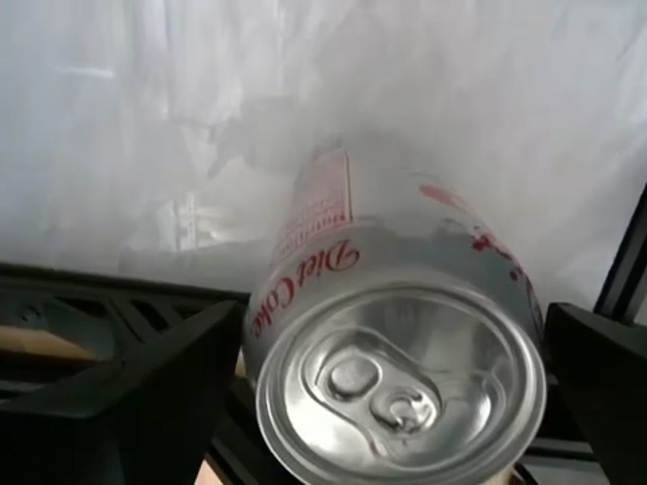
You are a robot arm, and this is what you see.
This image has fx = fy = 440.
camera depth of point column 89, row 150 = 0.186 m.
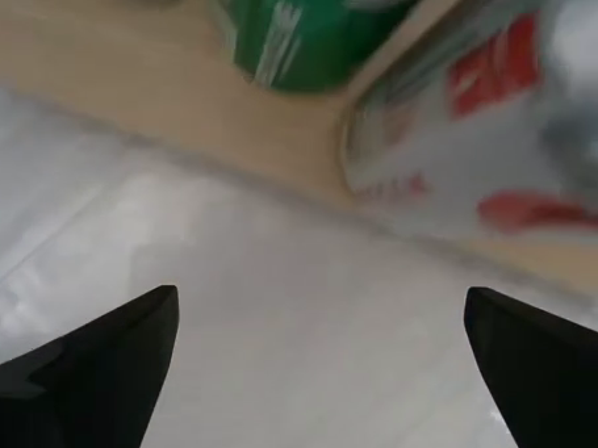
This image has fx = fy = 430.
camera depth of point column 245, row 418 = 0.198 m.
